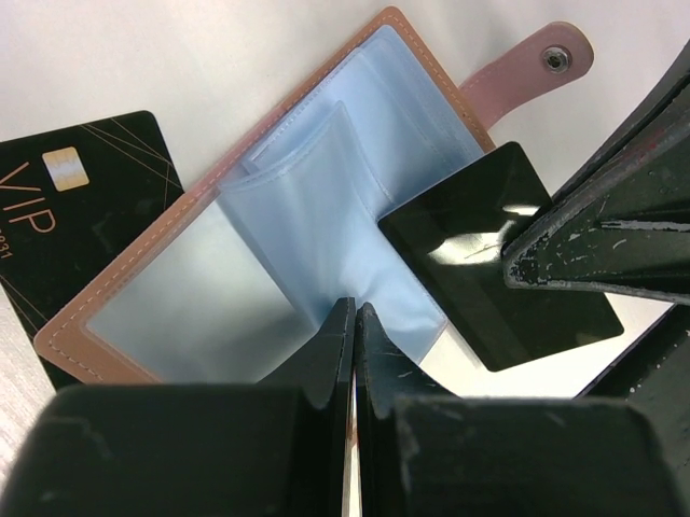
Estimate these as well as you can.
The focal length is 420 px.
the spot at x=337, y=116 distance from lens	14.3 centimeters.
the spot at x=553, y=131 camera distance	19.2 centimeters.
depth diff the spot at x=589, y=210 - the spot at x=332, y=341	2.2 centimeters.
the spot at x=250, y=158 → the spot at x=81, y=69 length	5.2 centimeters.
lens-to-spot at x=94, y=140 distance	12.1 centimeters.
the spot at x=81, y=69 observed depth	11.8 centimeters.
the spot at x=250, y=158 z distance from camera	13.5 centimeters.
